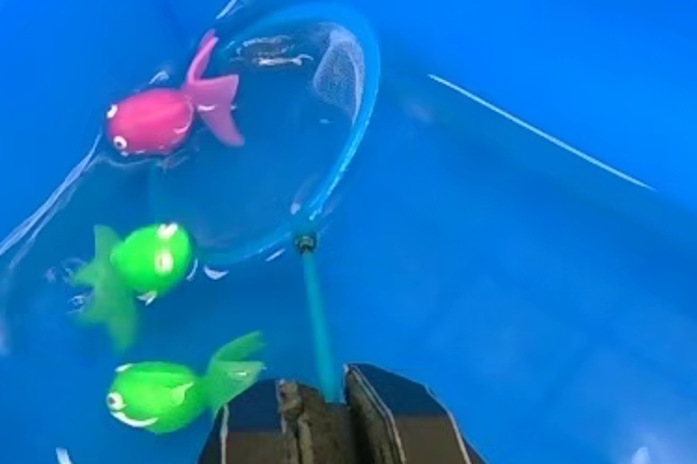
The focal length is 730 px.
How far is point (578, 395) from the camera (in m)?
0.152
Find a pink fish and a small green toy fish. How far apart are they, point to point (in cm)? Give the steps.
Pink fish: at (151, 120), depth ≈ 19.2 cm
Small green toy fish: at (148, 263), depth ≈ 17.5 cm
Difference in the image plane ≈ 4.0 cm
Depth difference = 19.2 - 17.5 = 1.7 cm
Straight-line distance = sqrt(difference in the image plane^2 + depth difference^2) = sqrt(4.0^2 + 1.7^2) = 4.3 cm
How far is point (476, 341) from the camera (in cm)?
16.1
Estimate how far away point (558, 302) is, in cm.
16.0
